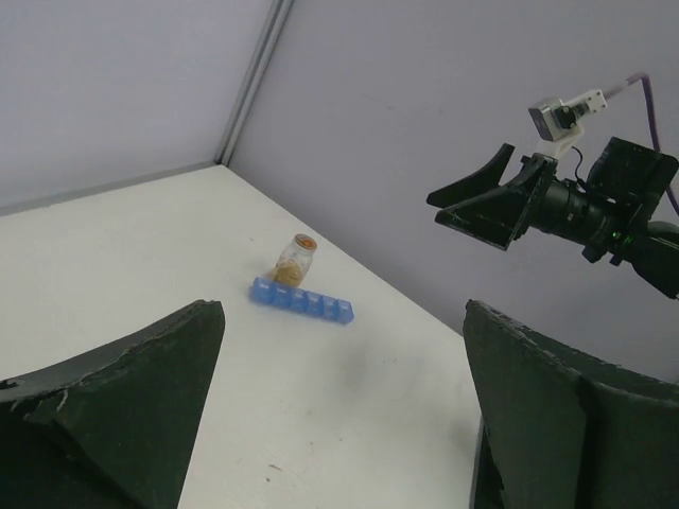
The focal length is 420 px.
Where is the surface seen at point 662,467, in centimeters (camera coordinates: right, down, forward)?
(4.5, 2.9, 5.7)

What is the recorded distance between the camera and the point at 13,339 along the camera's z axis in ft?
1.375

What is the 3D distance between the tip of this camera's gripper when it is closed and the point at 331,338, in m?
0.515

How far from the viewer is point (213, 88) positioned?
0.787m

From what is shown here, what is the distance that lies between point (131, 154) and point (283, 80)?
33.9 centimetres

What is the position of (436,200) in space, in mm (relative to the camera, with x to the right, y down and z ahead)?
(123, -74, 530)

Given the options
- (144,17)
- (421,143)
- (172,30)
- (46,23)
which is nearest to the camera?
(46,23)

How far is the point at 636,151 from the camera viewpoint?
413 millimetres

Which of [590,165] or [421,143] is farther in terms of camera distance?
[421,143]

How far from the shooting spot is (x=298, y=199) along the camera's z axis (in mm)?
928

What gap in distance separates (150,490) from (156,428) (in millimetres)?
14

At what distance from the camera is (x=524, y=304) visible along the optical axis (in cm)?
82.8

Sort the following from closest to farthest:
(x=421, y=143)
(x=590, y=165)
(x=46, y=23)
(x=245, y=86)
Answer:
(x=46, y=23)
(x=590, y=165)
(x=421, y=143)
(x=245, y=86)

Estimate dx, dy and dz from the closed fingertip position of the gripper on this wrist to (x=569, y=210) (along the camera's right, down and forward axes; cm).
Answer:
(24.7, -7.0, 29.6)

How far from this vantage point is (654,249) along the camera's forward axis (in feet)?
1.375

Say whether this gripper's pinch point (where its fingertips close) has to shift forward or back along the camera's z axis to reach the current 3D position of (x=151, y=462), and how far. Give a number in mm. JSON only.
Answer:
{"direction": "back", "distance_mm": 53}

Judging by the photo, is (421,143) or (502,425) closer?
(502,425)

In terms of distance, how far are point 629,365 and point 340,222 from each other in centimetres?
64.1

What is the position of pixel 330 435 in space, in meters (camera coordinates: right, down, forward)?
(-0.012, 0.220, 0.515)

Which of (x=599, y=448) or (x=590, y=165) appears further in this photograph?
(x=590, y=165)

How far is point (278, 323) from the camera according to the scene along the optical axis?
0.621m

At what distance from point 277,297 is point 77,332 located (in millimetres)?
266

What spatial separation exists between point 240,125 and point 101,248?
45.4 centimetres

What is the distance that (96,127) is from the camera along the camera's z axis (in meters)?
0.610

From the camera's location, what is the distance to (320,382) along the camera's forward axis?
0.574 meters

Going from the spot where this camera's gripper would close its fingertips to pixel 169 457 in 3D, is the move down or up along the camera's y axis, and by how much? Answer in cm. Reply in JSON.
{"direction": "down", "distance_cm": 3.3}

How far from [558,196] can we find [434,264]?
43.1cm
